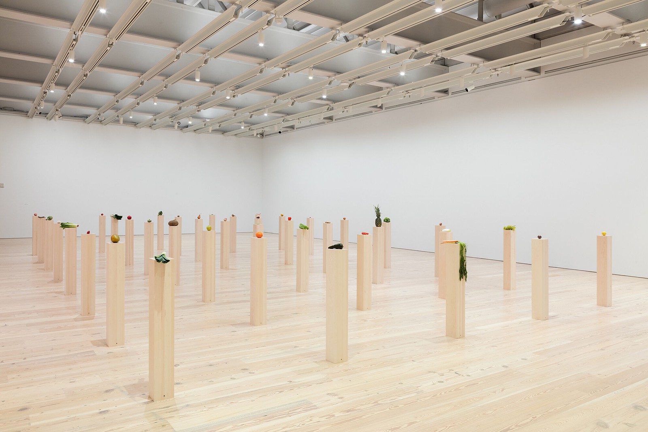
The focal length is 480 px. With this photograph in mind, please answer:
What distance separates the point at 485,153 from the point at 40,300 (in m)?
8.01

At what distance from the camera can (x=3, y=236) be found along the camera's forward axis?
43.0 ft

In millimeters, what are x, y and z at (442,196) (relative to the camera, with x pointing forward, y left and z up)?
(10516, -2608, 423)

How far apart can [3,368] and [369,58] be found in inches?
271

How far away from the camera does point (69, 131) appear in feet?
45.5

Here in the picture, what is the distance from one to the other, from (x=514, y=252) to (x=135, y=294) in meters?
4.85

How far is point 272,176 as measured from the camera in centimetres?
1673

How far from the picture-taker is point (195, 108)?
464 inches

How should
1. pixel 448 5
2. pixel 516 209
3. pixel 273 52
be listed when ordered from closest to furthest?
pixel 448 5 → pixel 273 52 → pixel 516 209

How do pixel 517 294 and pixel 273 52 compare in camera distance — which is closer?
pixel 517 294

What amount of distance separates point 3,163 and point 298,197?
829cm

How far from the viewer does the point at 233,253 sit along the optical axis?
405 inches

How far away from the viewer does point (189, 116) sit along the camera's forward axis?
40.6 feet

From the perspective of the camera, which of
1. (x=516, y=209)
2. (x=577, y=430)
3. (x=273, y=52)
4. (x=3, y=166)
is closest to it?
(x=577, y=430)

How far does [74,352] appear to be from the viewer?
3525mm

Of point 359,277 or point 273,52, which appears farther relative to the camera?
point 273,52

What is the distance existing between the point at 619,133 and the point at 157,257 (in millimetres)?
7604

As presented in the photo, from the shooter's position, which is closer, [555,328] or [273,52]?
[555,328]

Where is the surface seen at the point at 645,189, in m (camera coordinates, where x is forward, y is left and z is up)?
(7.28, -4.90, 0.41)

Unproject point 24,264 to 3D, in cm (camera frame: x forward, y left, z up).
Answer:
(820, 513, -83)

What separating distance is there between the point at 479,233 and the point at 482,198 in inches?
28.1

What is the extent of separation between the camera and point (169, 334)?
271 cm

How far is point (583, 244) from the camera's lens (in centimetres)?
808
